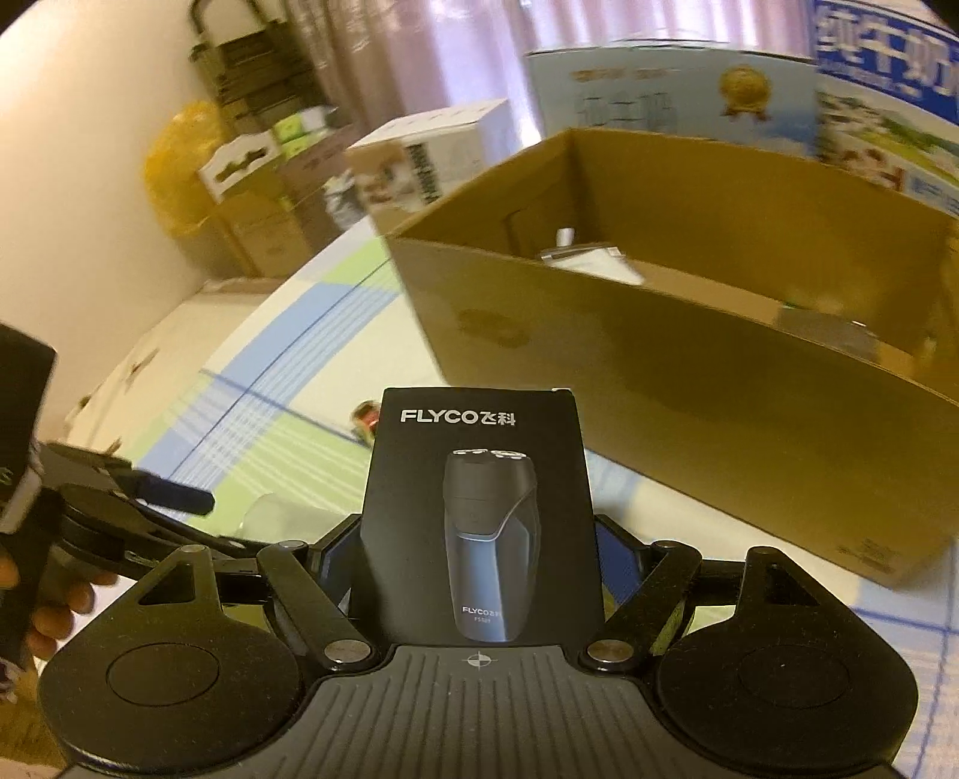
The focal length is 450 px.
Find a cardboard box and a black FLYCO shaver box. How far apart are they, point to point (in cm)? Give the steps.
Cardboard box: at (834, 450), depth ≈ 13.3 cm
Black FLYCO shaver box: at (478, 537), depth ≈ 11.3 cm
Offset in the image plane ≈ 13.8 cm
Depth offset = 13.3 − 11.3 = 2.0 cm
Distance = √(offset in the image plane² + depth offset²) = √(13.8² + 2.0²) = 13.9 cm
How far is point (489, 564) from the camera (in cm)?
10.9
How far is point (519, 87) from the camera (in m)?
1.13
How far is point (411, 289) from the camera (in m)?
0.26
